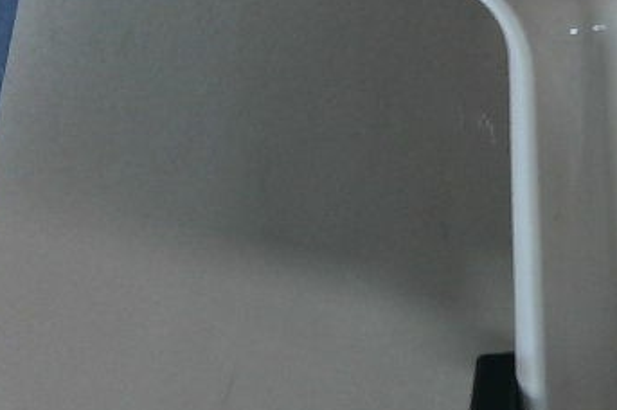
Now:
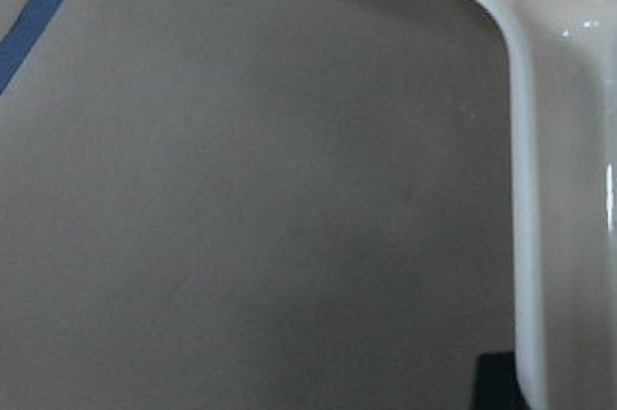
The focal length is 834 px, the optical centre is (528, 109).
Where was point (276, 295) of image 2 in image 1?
[336, 374]
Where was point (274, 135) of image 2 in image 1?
[280, 208]
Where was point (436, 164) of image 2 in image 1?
[466, 197]
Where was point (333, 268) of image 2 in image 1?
[387, 333]
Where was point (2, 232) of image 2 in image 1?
[33, 376]
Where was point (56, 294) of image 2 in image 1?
out of view
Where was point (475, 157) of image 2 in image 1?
[508, 178]
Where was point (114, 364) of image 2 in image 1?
out of view
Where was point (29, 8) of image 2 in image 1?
out of view
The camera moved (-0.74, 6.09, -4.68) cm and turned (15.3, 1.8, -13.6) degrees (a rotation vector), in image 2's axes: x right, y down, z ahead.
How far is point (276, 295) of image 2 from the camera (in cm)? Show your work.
Match in image 1: (336, 374)
Lens distortion: small
Corrected for the turn = (336, 374) rotated by (-15.3, -1.8, 13.6) degrees = (189, 584)
Parallax in y = 584 - 295 = 289 px
Pixels from centre = 584 - 109 = 475 px
Depth = (focal length · move down - pixels from centre · move ahead) / parallax = (834 · 6.09 - 475 · (-4.68)) / 289 = (5079.06 - (-2223)) / 289 = 7302.06 / 289 = 25.3 cm
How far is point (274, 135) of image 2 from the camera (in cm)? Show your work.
Match in image 1: (280, 208)
Lens distortion: small
Corrected for the turn = (280, 208) rotated by (-15.3, -1.8, 13.6) degrees = (190, 376)
Parallax in y = 376 - 135 = 241 px
Pixels from centre = 376 - 109 = 267 px
Depth = (focal length · move down - pixels from centre · move ahead) / parallax = (834 · 6.09 - 267 · (-4.68)) / 241 = (5079.06 - (-1249.56)) / 241 = 6328.62 / 241 = 26.3 cm
